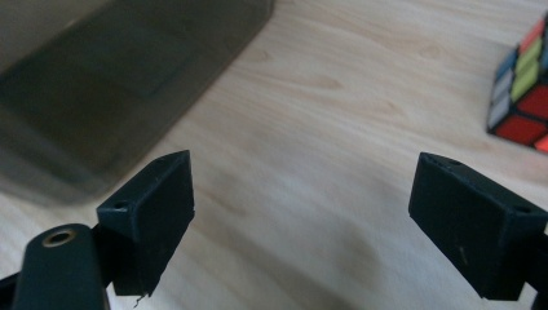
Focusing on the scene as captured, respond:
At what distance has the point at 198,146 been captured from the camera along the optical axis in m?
0.15

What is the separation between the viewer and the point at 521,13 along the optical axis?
0.659ft

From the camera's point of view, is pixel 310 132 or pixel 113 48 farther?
pixel 113 48

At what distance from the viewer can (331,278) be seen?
0.11m

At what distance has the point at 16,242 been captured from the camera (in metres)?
0.12

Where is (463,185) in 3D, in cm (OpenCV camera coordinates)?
(4.9, 0.8, 7.3)

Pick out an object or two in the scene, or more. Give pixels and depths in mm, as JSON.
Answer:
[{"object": "cube", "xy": [524, 91], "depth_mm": 126}, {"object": "box", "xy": [97, 83], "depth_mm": 173}]

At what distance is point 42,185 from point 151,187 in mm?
107

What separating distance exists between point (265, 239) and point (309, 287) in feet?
0.09

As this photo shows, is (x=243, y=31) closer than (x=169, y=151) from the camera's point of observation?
No

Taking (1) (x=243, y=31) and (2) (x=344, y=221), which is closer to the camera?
(2) (x=344, y=221)

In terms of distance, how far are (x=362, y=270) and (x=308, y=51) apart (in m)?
0.14

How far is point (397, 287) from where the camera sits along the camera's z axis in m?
0.11

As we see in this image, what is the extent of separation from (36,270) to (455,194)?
9.6cm

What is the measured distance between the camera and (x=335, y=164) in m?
0.14

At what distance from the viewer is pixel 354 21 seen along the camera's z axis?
20.0 centimetres

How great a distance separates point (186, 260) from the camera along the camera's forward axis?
117 millimetres

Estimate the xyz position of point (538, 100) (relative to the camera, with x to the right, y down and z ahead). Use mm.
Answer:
(116, -24, 122)
